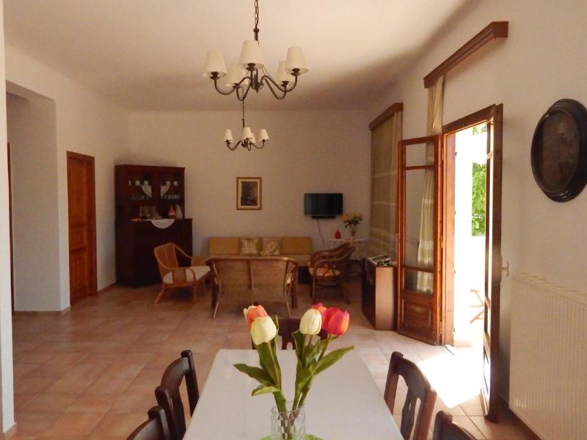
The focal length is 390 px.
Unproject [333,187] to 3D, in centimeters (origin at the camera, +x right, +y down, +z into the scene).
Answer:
(81, -67, 796)

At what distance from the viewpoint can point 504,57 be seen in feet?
10.1

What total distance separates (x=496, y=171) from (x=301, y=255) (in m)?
4.94

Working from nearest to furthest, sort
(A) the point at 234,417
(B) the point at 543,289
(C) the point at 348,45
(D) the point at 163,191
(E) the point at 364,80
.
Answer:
(A) the point at 234,417, (B) the point at 543,289, (C) the point at 348,45, (E) the point at 364,80, (D) the point at 163,191

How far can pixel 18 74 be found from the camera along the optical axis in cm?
433

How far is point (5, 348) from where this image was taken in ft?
8.22

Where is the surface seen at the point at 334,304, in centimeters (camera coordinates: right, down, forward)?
(60, 124, 584)

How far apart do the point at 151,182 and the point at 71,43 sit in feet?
10.9

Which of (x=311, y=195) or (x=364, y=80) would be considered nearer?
(x=364, y=80)

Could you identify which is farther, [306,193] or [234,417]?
[306,193]

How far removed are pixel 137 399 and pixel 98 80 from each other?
15.0 feet

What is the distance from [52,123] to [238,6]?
3288mm

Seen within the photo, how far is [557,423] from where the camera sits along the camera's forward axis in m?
2.27

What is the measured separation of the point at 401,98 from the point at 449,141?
1789 millimetres

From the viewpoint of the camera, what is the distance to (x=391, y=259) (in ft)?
17.0

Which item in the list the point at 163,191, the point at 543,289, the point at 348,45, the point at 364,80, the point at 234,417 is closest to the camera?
the point at 234,417

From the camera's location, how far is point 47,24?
3639mm

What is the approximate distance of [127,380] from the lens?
3360 millimetres

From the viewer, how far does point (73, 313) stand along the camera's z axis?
525cm

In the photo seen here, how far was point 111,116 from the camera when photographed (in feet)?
22.5

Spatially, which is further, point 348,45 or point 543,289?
point 348,45

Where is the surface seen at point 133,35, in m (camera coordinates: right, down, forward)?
(-1.68, -1.94, 3.94)

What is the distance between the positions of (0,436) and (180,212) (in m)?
5.34
